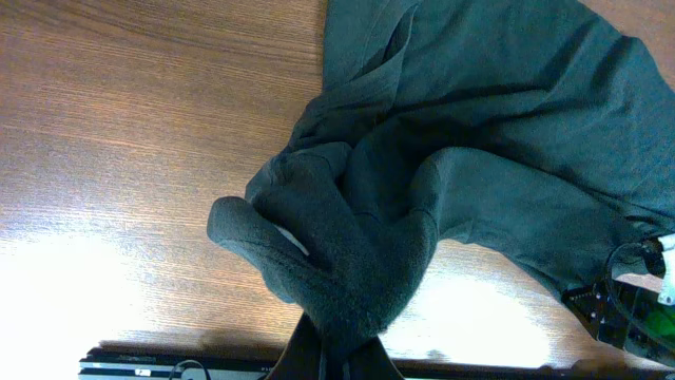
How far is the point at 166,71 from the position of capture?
339mm

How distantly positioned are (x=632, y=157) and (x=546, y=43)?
168 millimetres

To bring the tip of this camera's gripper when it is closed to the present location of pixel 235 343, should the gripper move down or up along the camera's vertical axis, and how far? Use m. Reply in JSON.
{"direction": "down", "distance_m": 0.136}

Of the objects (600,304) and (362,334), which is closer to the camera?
(362,334)

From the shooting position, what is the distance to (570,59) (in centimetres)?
38.1

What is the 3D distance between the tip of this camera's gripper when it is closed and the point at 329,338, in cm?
2.3

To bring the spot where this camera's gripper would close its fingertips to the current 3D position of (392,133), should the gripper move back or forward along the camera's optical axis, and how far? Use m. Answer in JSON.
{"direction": "forward", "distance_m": 0.261}

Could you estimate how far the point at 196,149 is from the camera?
0.352 m

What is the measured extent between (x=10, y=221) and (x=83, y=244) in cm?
6.9

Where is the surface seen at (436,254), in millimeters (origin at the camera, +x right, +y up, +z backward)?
(114, -76, -403)

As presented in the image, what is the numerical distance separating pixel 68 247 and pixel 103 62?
18.8cm

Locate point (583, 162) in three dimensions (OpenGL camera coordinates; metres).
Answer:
(0.282, 0.033, -0.391)

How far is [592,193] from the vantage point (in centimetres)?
39.9

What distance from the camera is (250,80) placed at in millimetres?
352

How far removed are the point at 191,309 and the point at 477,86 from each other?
39.8 centimetres

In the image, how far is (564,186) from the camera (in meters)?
0.372

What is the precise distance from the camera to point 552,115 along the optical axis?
0.378 metres

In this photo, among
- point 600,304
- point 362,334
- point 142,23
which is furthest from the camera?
point 600,304

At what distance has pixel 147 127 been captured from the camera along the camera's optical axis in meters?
0.342

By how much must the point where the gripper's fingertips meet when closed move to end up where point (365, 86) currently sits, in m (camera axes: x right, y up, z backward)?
(0.028, 0.140, -0.253)

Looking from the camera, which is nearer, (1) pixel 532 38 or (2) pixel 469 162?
(2) pixel 469 162

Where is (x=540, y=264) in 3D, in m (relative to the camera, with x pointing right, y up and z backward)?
(0.235, -0.086, -0.397)

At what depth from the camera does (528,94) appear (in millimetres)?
378

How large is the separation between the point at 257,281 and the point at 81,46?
0.290 meters

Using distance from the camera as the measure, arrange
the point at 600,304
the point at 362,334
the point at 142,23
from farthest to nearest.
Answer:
the point at 600,304
the point at 142,23
the point at 362,334

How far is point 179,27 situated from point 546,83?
39.9cm

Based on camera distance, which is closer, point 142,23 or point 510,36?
point 142,23
